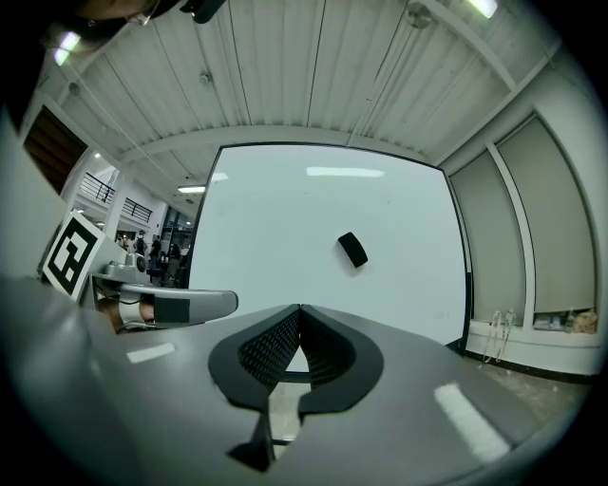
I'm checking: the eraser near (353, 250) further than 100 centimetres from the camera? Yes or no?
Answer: no
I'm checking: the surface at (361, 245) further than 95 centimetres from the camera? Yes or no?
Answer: no
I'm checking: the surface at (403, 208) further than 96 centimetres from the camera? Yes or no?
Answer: no
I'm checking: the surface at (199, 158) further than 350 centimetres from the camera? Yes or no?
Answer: no
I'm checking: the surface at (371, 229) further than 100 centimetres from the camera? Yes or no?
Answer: no
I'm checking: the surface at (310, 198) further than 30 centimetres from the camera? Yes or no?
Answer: yes
